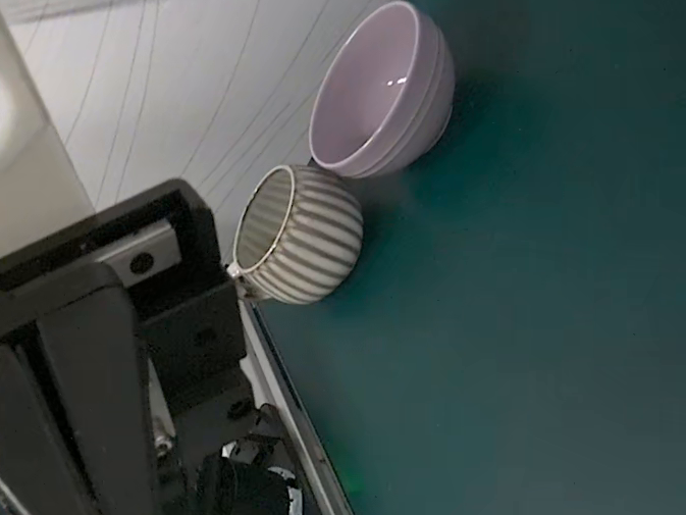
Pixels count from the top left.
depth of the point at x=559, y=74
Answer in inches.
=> 19.7 in.
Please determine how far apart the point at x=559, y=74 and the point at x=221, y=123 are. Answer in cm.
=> 31.2 cm.
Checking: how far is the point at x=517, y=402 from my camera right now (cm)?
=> 41.9 cm.
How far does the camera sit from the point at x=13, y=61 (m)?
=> 0.098 m.
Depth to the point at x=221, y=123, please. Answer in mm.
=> 699 mm.
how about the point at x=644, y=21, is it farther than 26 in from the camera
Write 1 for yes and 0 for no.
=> 0
